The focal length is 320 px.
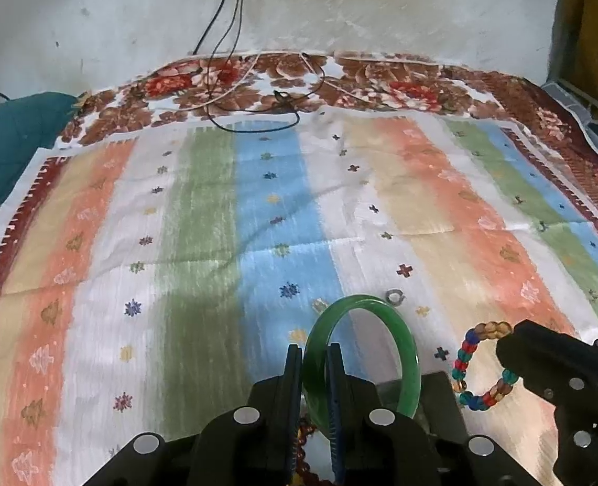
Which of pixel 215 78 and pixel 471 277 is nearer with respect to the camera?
pixel 471 277

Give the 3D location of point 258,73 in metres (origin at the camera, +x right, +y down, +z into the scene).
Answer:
(-0.119, -0.491, 0.833)

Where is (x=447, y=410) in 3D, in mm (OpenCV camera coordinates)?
(117, 129, 208)

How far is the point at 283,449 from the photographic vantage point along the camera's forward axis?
0.07 m

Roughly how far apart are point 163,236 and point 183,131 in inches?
13.00

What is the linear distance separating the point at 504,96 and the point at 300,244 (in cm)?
95.9

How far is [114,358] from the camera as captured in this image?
29.2 cm

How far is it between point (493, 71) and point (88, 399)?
1421 mm

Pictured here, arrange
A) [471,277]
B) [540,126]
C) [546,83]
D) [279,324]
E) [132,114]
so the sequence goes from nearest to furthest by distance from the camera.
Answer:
[279,324], [471,277], [132,114], [540,126], [546,83]

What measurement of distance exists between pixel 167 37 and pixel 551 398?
107.0 cm

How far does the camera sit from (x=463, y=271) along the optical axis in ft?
1.27

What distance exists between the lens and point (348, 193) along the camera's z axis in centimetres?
48.6

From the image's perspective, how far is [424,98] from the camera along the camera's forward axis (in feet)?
2.61

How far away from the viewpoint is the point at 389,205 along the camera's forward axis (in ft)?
1.55

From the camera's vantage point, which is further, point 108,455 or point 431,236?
point 431,236

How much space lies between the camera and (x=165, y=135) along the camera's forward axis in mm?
640

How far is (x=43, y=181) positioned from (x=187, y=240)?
46.4 cm

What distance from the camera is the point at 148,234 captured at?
0.43 metres

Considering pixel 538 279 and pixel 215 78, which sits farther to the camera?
pixel 215 78

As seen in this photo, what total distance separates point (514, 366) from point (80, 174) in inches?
29.05

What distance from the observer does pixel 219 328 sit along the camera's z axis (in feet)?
1.08

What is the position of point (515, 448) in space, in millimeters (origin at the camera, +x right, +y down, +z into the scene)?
(215, 198, 216)

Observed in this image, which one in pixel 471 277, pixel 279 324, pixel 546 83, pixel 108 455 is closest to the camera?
pixel 108 455
